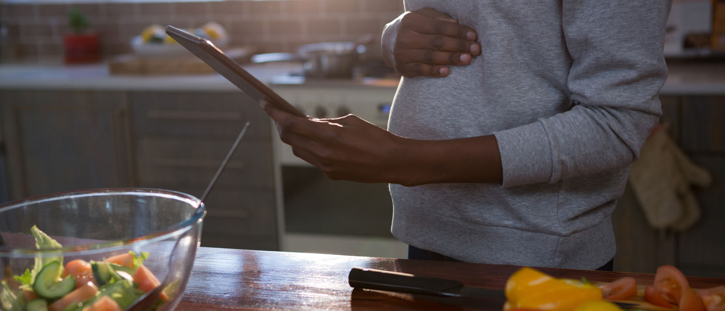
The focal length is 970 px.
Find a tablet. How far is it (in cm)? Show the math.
Position in the image: (230, 69)
Opposite edges: (166, 27), (305, 116)
Size in the image = sqrt((305 - 166)^2 + (116 - 27)^2) = 165 px
Real size ≈ 21.1 cm
Distance from the camera = focal length * real size / size in the image = 970 * 21.1 / 165 = 124.0 cm
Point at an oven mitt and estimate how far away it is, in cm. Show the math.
Position in the image: (666, 183)
Opposite edges: (654, 128), (678, 230)
Size in the image = sqrt((678 - 654)^2 + (230 - 128)^2) = 105 px
Real size ≈ 25.3 cm
Distance from the camera = focal length * real size / size in the image = 970 * 25.3 / 105 = 233.7 cm
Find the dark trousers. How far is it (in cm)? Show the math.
Position in the image: (438, 256)
Opposite edges: (408, 254), (612, 267)
Size in the image = sqrt((612 - 408)^2 + (267 - 254)^2) = 204 px
Real size ≈ 31.8 cm
Distance from the camera = focal length * real size / size in the image = 970 * 31.8 / 204 = 151.2 cm
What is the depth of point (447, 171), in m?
1.338
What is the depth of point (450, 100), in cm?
142.2
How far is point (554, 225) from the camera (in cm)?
140.5
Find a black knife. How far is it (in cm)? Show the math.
Position in the image: (415, 283)
Opposite edges: (349, 276), (504, 296)
Size in the image = sqrt((504 - 349)^2 + (296 - 276)^2) = 156 px
Real size ≈ 20.3 cm
Distance from the camera = focal length * real size / size in the image = 970 * 20.3 / 156 = 126.2 cm
